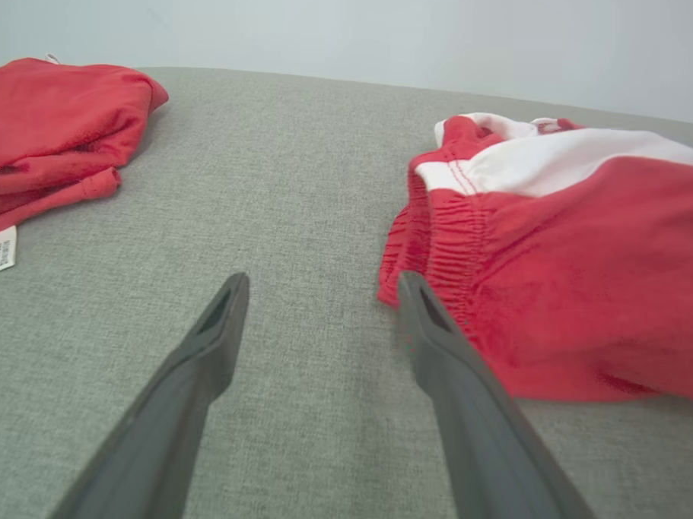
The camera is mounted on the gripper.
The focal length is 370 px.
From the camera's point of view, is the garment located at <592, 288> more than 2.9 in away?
Yes
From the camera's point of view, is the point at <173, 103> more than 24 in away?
No
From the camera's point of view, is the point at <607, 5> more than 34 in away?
No
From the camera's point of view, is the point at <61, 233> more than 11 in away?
No
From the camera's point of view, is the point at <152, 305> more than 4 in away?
Yes
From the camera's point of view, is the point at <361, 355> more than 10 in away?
No
